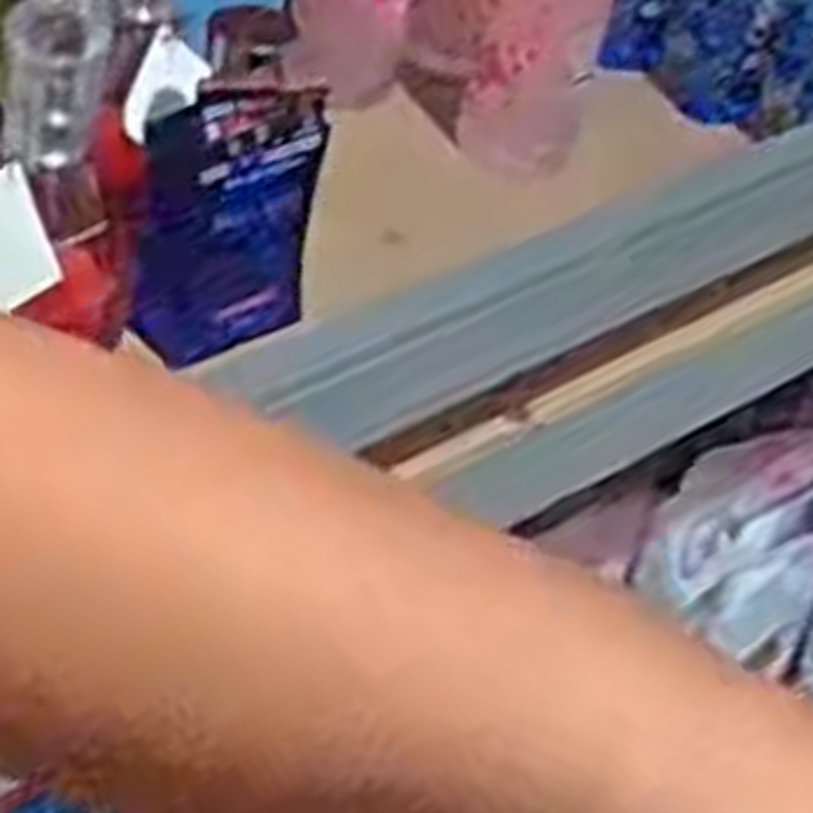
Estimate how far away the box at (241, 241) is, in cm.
54.0
